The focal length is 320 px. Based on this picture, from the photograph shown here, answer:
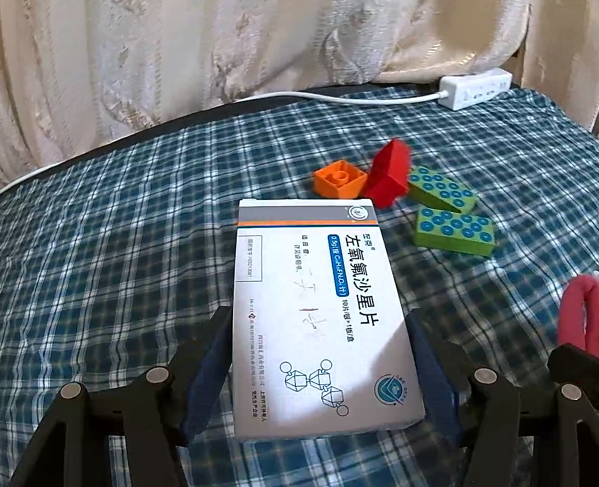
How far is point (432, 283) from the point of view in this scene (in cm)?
19.7

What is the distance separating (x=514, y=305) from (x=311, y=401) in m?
0.165

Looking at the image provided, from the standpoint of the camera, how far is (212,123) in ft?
1.308

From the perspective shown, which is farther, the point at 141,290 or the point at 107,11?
the point at 107,11

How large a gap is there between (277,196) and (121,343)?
0.177 metres

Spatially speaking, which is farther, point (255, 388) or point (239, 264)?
point (239, 264)

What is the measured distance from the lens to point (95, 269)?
23.5 centimetres

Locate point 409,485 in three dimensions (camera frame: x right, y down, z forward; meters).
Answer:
(0.051, 0.120, 0.115)

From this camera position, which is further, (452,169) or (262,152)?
(262,152)

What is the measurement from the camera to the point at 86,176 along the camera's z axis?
35.0 centimetres

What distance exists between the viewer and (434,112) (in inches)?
14.80

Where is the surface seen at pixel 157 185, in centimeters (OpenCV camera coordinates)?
(-15.0, -5.9, 30.7)

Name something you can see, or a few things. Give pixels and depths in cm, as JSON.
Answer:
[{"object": "white medicine box", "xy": [317, 313], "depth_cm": 11.0}]

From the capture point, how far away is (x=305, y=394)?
0.303ft

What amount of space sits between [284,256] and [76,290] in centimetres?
21.2

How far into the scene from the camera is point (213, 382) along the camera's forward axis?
0.090 metres

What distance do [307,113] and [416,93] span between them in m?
0.179

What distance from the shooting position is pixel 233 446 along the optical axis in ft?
0.453
